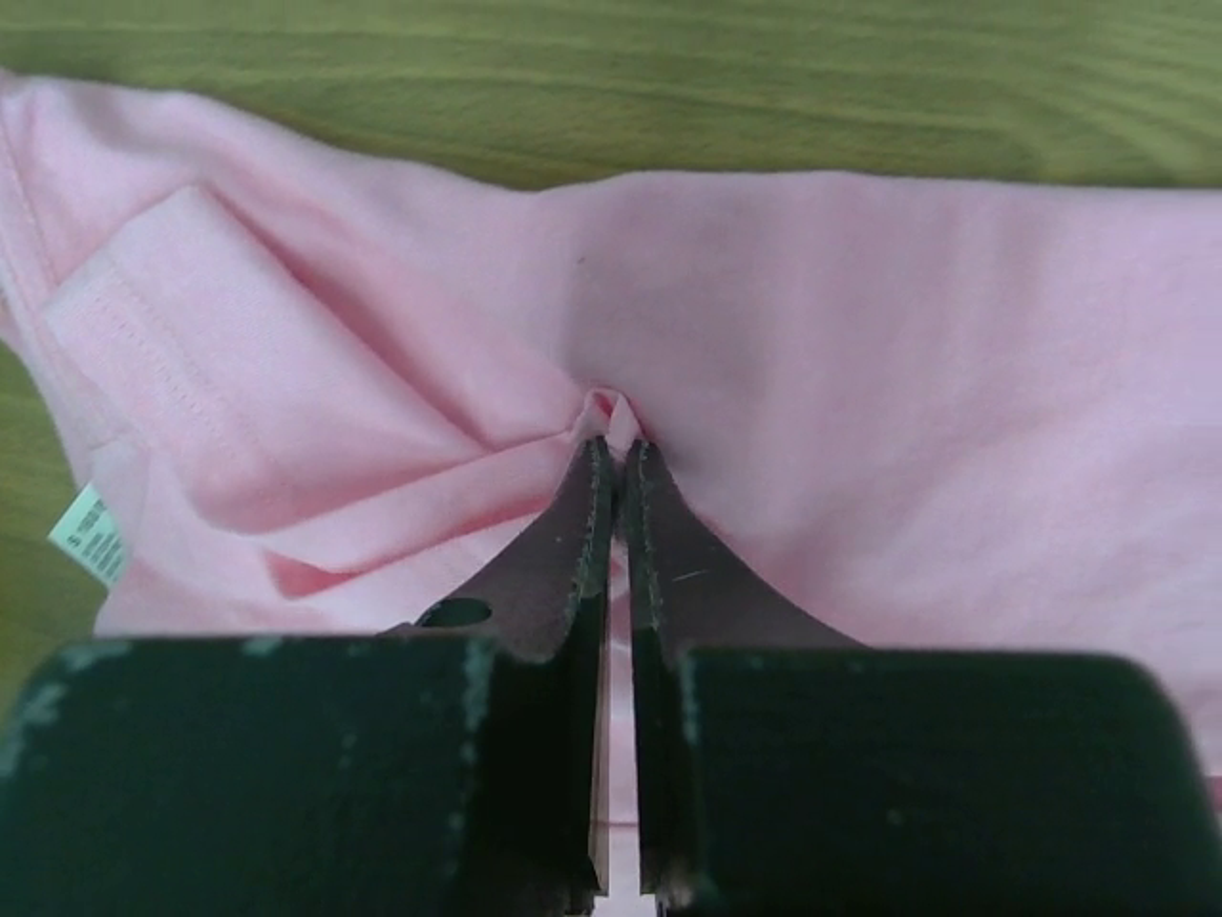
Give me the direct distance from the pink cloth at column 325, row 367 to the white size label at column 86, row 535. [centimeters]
9.3 cm

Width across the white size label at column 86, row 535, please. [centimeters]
2.1 cm

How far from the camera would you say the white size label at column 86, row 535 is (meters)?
0.194 m

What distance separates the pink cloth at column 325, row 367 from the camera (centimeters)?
17.1 cm

